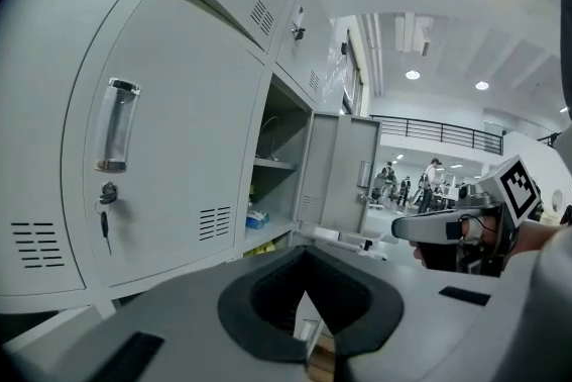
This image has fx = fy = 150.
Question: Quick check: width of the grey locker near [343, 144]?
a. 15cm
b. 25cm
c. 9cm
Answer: b.

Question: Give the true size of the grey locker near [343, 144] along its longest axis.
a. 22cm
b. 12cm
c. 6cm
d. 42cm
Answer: d.

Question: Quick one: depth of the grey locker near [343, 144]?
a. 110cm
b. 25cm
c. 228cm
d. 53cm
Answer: d.

